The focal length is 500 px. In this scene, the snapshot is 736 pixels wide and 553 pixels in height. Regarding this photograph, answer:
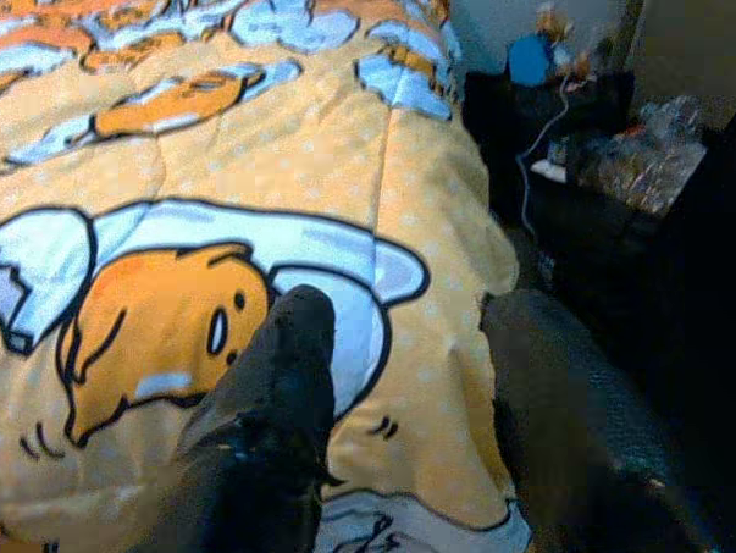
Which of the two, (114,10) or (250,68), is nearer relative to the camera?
(250,68)

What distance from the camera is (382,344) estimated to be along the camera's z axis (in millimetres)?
313

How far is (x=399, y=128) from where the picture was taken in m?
0.42

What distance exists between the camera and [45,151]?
0.42 meters

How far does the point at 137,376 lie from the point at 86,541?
0.577 ft

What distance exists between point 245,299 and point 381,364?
0.307 feet

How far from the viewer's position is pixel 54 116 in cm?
47.0

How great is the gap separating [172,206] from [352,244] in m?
0.14

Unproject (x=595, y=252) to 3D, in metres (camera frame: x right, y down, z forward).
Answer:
(0.390, -0.041, 0.858)

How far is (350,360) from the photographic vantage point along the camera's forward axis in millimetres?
313

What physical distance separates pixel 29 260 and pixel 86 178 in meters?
0.08

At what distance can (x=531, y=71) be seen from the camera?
1.13m

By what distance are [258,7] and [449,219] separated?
48.2cm

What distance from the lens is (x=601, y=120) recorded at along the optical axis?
1.06 meters

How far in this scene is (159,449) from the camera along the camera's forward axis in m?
0.33

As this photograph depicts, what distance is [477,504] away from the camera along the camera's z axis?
0.36 m

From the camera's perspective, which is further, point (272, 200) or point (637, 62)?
point (637, 62)

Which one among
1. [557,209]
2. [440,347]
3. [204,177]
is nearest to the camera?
[440,347]

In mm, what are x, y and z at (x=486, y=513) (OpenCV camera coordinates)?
(86, 172, 366)

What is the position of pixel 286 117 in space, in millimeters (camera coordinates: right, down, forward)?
(-71, -136, 429)

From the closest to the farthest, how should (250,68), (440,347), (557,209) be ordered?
(440,347)
(250,68)
(557,209)

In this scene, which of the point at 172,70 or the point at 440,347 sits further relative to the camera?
the point at 172,70

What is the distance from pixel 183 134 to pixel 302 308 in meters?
0.38
